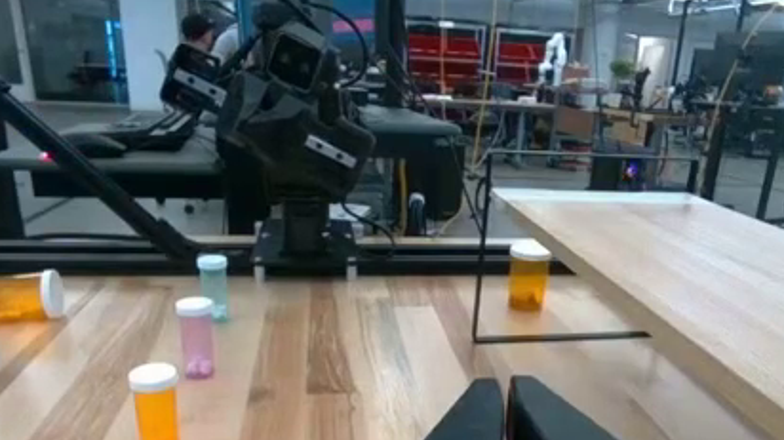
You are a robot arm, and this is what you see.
1. Suppose a camera move to centre the white cap seen at (155, 378) is too large. Which side of centre will the white cap seen at (155, 378) end up on, right or left?
right
2. Pulling the white cap seen at (155, 378) toward the side edge of the photo it's farthest from: left or right?
right
